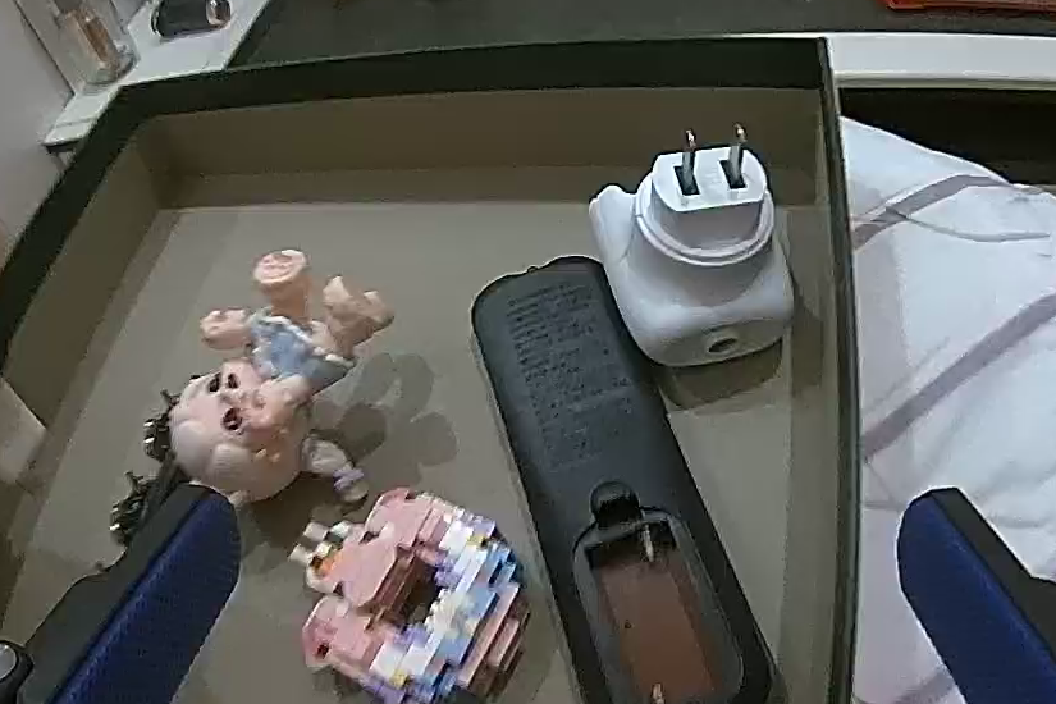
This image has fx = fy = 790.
Tell me if the white charger at x=689, y=246 would slide into a 3 cm opening without touching the sides. Write 1 for yes and 0 for no. -> 0
I'm trying to tell which is farther from the camera, the tray at x=419, y=177 or the white charger at x=689, y=246. -> tray
